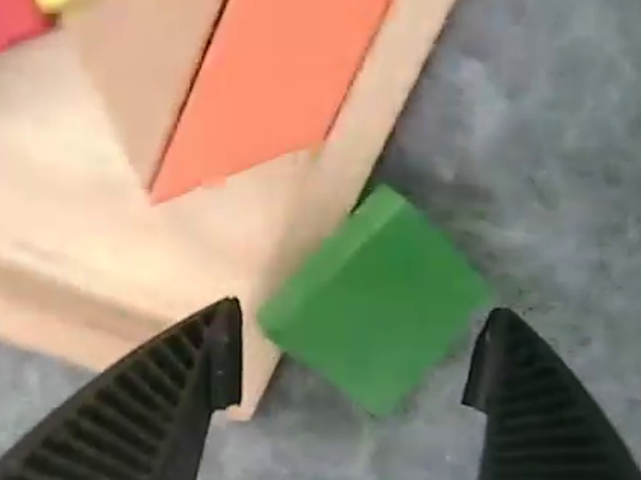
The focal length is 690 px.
| the green square grip opening (centimeters) | 3.5 |
| distance camera to the green square (centimeters) | 13.3 |
